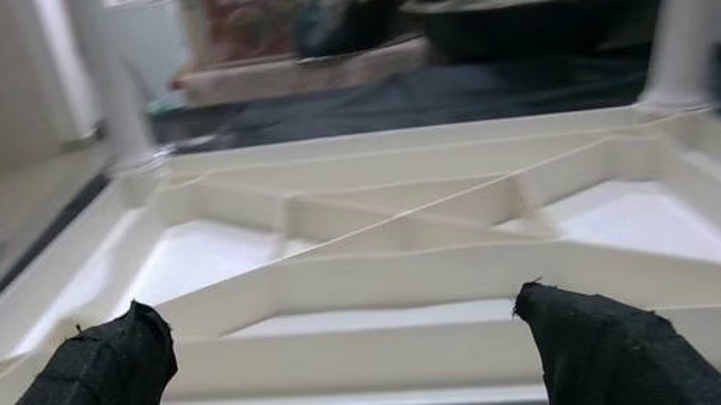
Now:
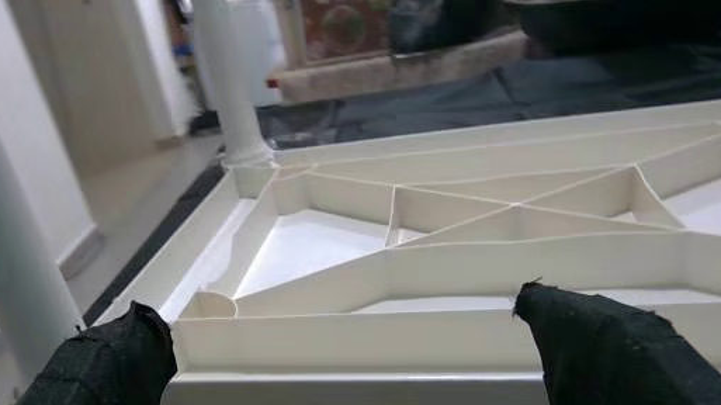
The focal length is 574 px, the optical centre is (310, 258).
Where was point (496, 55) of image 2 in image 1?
[399, 61]
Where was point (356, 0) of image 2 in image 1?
[259, 2]
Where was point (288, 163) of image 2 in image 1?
[179, 171]
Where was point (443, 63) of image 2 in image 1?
[347, 69]
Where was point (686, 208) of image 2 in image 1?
[564, 216]
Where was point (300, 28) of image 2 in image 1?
[203, 29]
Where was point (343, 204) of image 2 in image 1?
[235, 214]
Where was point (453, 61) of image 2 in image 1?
[357, 66]
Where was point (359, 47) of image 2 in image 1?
[264, 50]
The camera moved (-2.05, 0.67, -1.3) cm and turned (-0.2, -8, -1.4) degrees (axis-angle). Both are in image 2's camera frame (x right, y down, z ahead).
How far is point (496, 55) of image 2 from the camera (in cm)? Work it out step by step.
In image 1: (399, 61)
Lens distortion: small
With the camera's turn undone = (399, 61) rotated by (0.2, 8, 1.4) degrees = (489, 56)
Shift in x = 489 - 496 = -7 px, too small to triangulate
Estimated depth ≈ 103.9 cm
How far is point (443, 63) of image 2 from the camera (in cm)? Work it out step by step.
In image 1: (347, 69)
Lens distortion: small
With the camera's turn undone = (347, 69) rotated by (0.2, 8, 1.4) degrees = (434, 65)
Shift in x = 434 - 443 = -9 px, too small to triangulate
Estimated depth ≈ 106.5 cm
